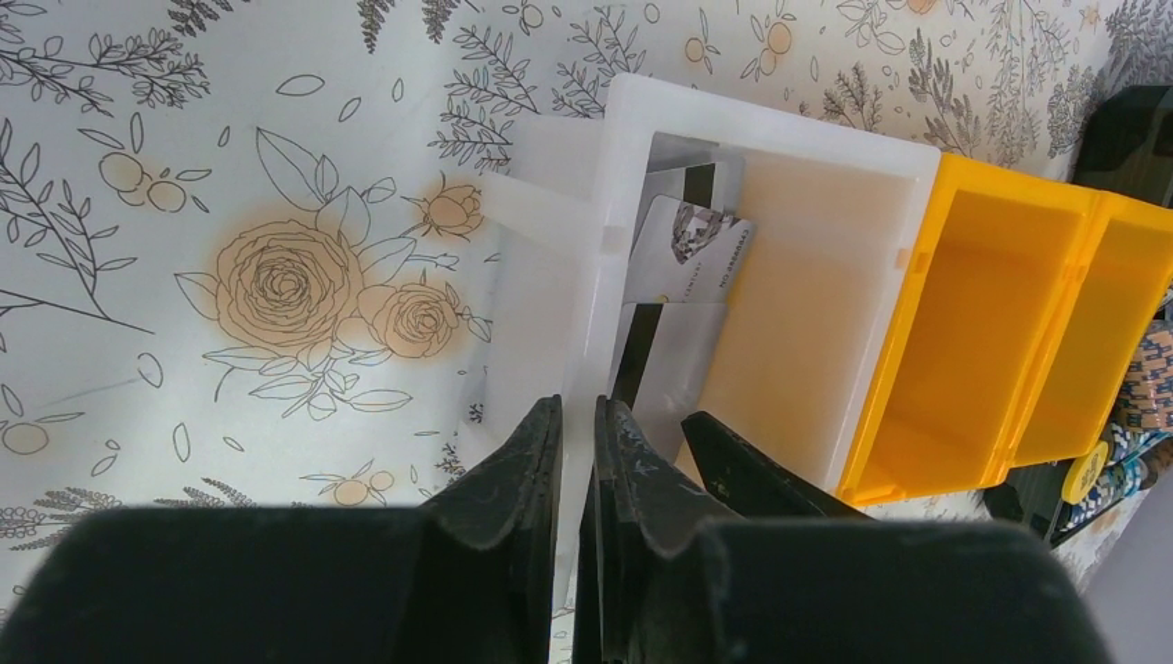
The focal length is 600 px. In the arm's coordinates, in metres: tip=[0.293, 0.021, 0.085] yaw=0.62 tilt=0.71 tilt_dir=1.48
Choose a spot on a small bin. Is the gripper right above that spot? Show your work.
Small bin: at (999, 255)
Going straight down, the gripper lands at: (476, 324)
Error right in the picture ≈ 0.214 m
Error up in the picture ≈ 0.016 m
Picture right, in the arm's axes = (cos(yaw), sin(yaw)) = (cos(0.62), sin(0.62)) = (0.814, 0.581)
Picture up, in the arm's axes = (-sin(yaw), cos(yaw)) = (-0.581, 0.814)
Move = error right × picture right + error up × picture up = 0.214 × (0.814, 0.581) + 0.016 × (-0.581, 0.814) = (0.165, 0.137) m
New position = tip + move = (0.293, 0.021) + (0.165, 0.137) = (0.458, 0.158) m
Distance to move = √(0.165² + 0.137²) = 0.214 m
Lined up (within 0.02 m)? 0.214 ≥ 0.02, so no
